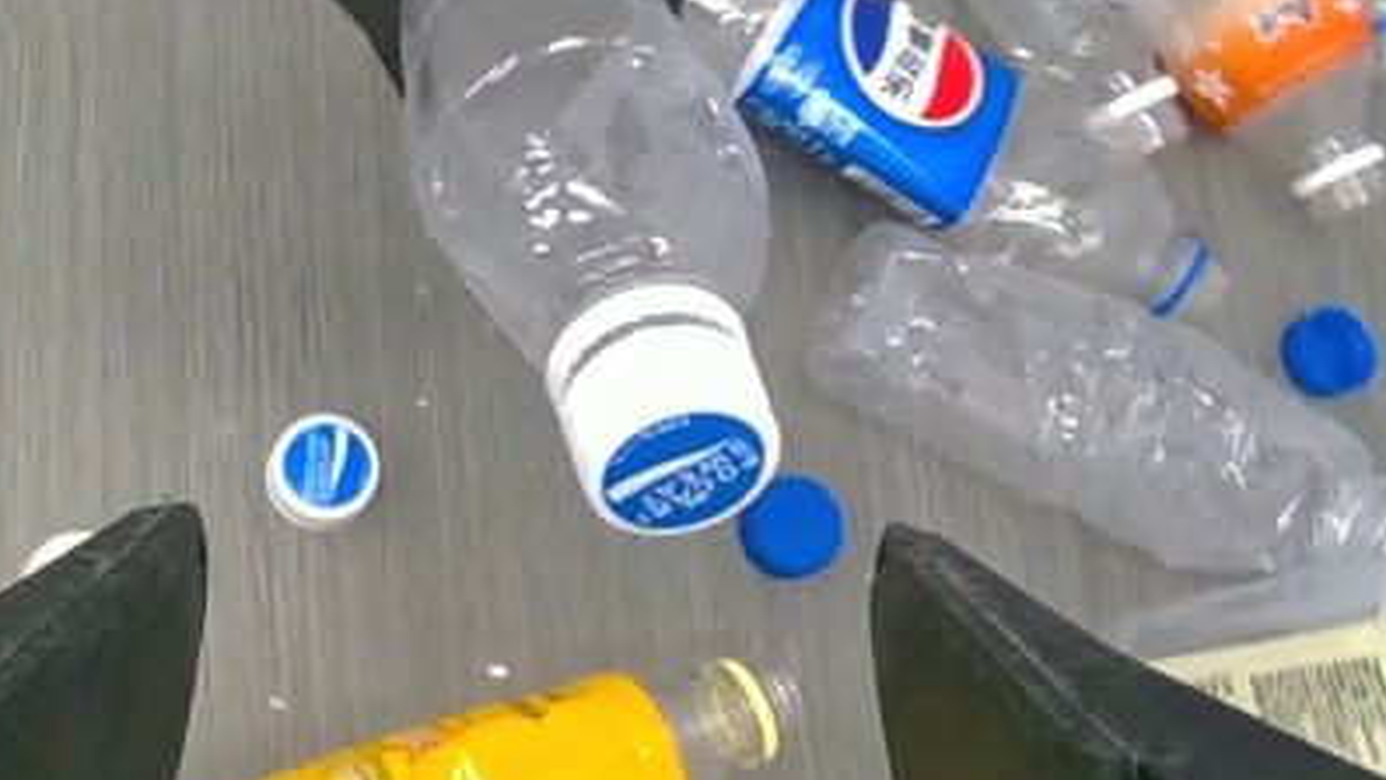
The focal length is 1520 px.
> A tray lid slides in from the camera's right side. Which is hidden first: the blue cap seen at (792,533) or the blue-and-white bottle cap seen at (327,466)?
The blue cap
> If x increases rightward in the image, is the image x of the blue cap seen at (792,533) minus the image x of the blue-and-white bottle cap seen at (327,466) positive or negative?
Positive
